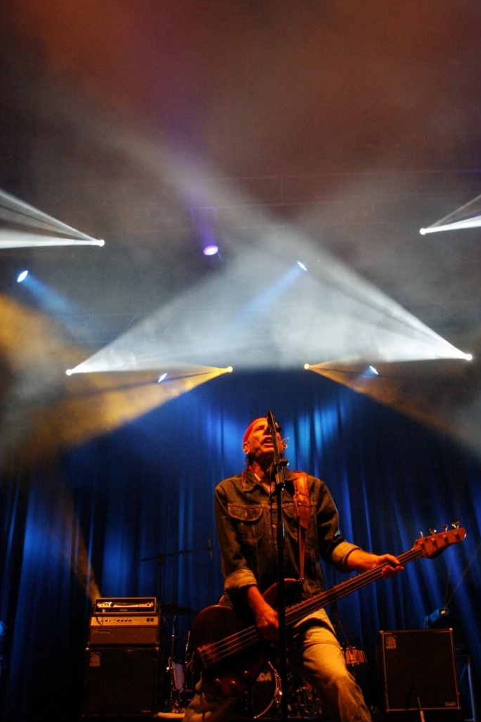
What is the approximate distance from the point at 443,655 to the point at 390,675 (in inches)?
18.1

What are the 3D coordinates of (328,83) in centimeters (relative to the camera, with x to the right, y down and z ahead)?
(76, -240, 657)

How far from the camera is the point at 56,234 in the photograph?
8162 millimetres

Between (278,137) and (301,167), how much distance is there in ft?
1.41

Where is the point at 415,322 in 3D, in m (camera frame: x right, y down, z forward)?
(2.12, -0.47, 9.30)

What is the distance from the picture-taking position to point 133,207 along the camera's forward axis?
7.80m

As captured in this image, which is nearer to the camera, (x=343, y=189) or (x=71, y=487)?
(x=343, y=189)

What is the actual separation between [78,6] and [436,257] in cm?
466

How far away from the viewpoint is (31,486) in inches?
362

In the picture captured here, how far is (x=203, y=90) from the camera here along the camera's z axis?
6.70m

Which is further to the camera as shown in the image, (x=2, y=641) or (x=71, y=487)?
(x=71, y=487)

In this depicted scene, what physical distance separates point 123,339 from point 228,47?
4.28m

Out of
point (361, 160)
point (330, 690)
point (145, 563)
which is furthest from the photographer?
point (145, 563)

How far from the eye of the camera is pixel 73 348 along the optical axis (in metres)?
9.64

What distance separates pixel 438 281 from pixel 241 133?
10.3ft

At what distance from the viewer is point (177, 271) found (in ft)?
28.8

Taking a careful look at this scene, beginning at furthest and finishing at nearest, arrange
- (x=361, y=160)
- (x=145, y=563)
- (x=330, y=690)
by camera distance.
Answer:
(x=145, y=563) > (x=361, y=160) > (x=330, y=690)

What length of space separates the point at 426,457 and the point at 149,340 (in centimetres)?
372

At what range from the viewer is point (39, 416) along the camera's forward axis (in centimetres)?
953

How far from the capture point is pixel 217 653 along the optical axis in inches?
136

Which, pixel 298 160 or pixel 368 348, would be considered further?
pixel 368 348

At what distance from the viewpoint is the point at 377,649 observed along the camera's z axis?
20.3 feet

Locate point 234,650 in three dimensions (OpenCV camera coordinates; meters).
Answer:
(-0.02, 1.27, 3.44)
